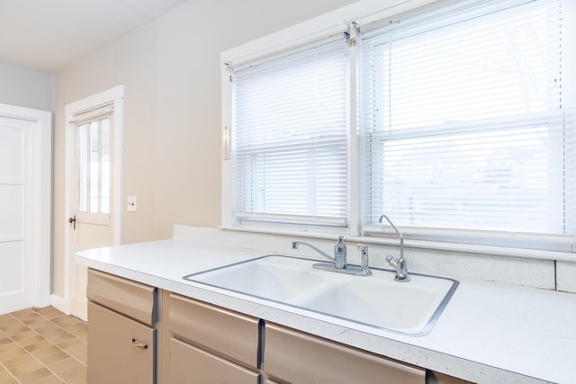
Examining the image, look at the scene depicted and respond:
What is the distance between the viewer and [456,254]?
1259 mm

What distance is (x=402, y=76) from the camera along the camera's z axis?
1431 mm

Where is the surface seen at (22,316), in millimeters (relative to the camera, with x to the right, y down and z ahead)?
(-2709, 1265, 3277)

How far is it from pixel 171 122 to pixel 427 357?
2.23 metres

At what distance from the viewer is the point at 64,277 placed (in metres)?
3.39

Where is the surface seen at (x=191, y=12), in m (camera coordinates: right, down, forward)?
(-0.68, -1.26, 2.26)

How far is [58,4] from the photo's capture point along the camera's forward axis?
2291 millimetres

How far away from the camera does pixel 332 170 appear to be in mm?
1638

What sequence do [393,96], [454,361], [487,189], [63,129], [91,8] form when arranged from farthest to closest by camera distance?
1. [63,129]
2. [91,8]
3. [393,96]
4. [487,189]
5. [454,361]

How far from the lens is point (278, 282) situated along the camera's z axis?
1511 millimetres

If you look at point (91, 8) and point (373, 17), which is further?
point (91, 8)

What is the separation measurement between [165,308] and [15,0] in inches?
97.6

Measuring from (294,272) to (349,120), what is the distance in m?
0.77

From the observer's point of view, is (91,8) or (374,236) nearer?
(374,236)

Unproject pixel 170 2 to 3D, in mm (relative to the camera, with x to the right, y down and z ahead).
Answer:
(-836, -1352, 2291)

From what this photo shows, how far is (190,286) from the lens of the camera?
117 cm

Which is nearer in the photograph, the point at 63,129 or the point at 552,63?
the point at 552,63

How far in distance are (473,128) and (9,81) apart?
4.24 metres

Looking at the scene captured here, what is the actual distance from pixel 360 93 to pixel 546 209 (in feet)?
2.86

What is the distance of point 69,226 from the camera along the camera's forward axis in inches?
130

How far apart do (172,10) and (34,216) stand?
277 cm

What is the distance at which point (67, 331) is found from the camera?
2.91 meters

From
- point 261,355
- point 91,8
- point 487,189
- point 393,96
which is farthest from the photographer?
point 91,8
